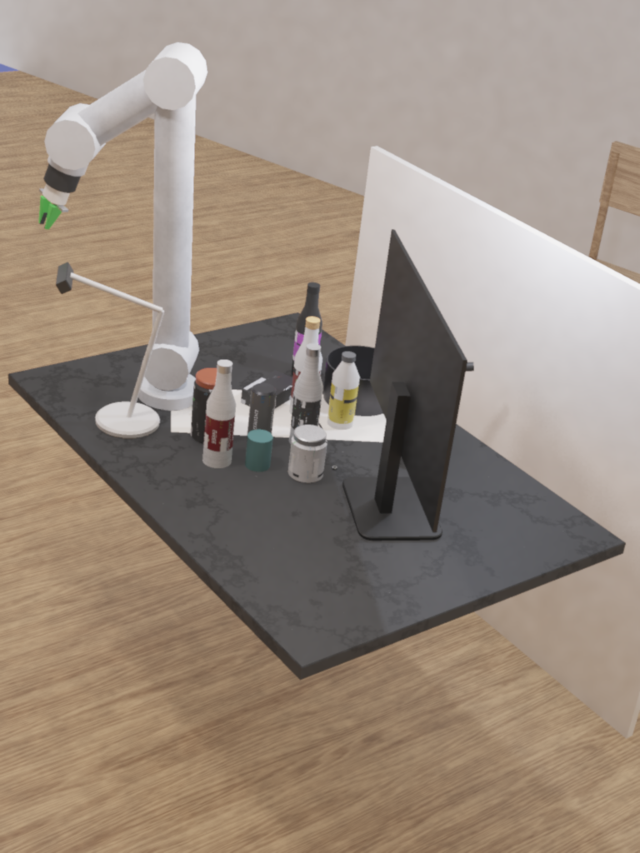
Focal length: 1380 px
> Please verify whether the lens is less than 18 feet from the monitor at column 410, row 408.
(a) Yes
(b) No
a
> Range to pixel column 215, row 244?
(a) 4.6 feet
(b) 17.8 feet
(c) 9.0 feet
b
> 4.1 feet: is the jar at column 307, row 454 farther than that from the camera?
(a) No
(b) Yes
b
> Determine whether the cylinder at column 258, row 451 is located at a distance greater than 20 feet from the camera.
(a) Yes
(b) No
b
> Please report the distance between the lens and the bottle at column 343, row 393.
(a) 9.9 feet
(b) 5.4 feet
a
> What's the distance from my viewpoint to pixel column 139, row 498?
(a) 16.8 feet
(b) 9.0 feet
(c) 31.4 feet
b
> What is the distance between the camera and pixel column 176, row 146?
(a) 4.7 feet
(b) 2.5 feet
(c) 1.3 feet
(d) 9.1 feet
d
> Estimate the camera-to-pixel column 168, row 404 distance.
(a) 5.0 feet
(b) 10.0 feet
b
